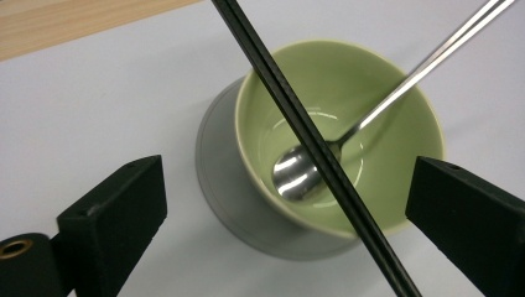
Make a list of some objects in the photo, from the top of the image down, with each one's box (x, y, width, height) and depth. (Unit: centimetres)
1. silver metal spoon: [272, 0, 242, 202]; 17.5 cm
2. green bowl: [235, 41, 208, 197]; 19.4 cm

